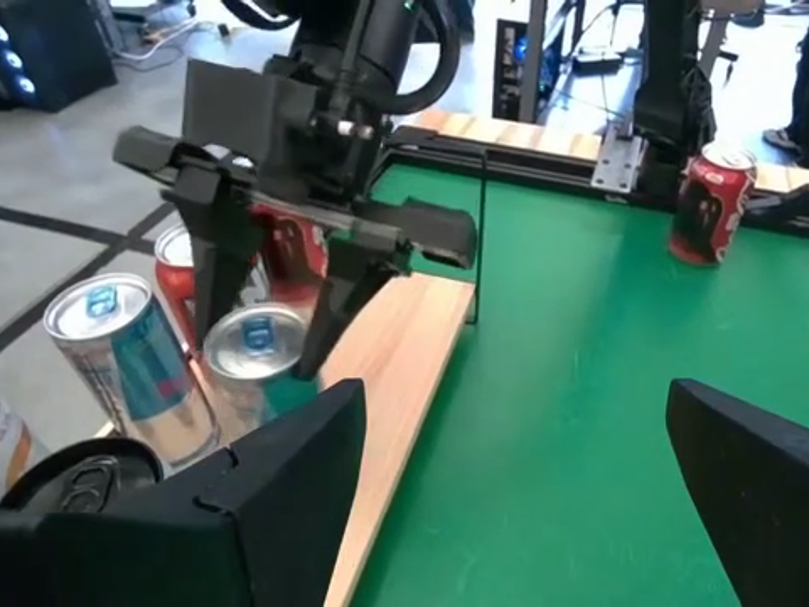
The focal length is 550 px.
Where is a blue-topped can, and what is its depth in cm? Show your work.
Position in the image: (253, 343)
Opposite edges: (210, 379), (301, 354)
Apparent size = √((301 - 210)² + (379 - 354)²) = 94 px
Actual size ≈ 4.4 cm
Depth = focal length × actual size / apparent size = 550 × 4.4 / 94 = 25.7 cm
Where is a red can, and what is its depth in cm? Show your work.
Position in the image: (722, 171)
Opposite edges: (687, 262), (732, 146)
Apparent size = √((732 - 687)² + (262 - 146)²) = 124 px
Actual size ≈ 13.0 cm
Depth = focal length × actual size / apparent size = 550 × 13.0 / 124 = 57.7 cm
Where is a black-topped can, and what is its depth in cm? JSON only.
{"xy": [100, 469], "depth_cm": 19.1}
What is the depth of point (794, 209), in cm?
64.5
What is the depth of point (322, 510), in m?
0.08
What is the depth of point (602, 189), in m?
0.72
